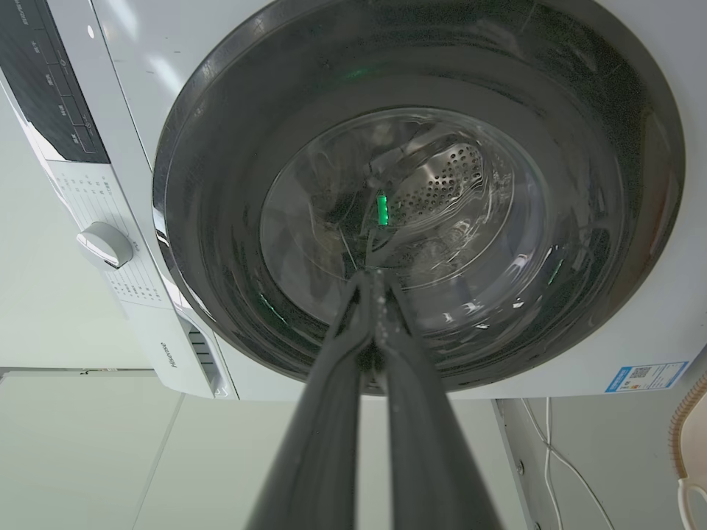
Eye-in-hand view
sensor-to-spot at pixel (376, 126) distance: 30.7 cm.
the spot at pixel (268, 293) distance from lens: 41.3 cm.
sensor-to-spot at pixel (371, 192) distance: 38.3 cm.
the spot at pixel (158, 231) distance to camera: 35.5 cm.
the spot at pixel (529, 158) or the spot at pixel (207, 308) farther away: The spot at pixel (207, 308).
